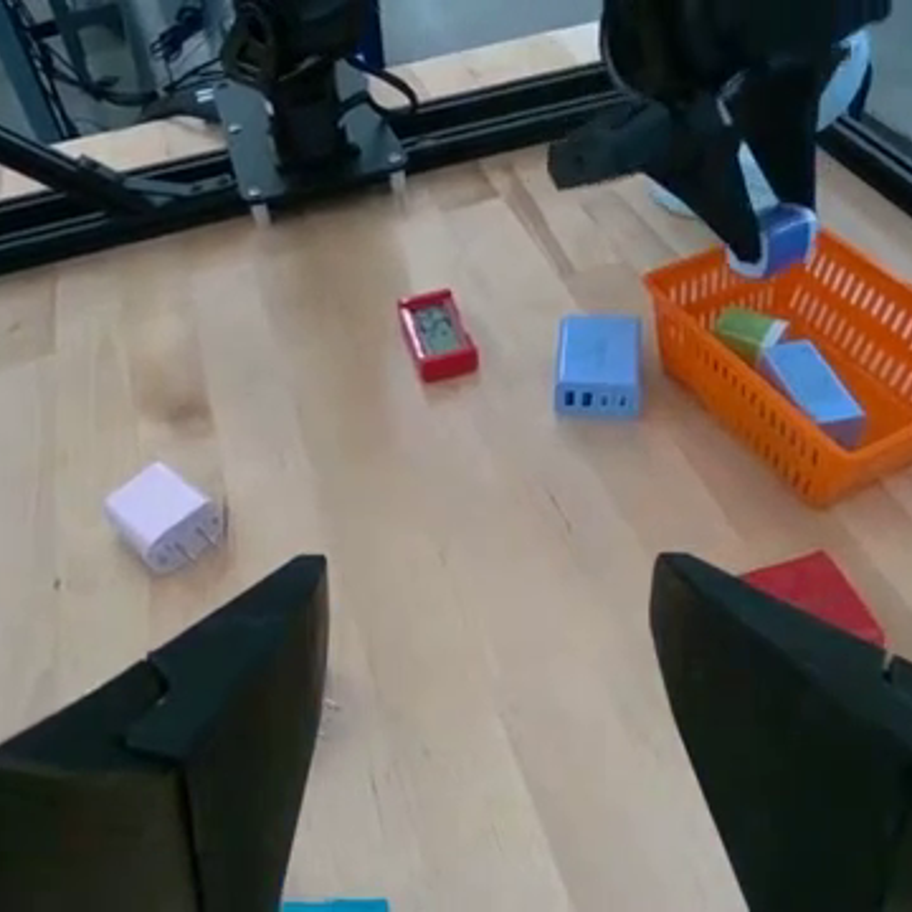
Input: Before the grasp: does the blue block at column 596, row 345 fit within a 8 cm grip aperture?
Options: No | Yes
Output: Yes
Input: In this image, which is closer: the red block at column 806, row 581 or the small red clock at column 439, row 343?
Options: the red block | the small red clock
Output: the red block
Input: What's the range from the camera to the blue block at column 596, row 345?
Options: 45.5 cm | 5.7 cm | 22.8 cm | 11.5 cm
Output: 45.5 cm
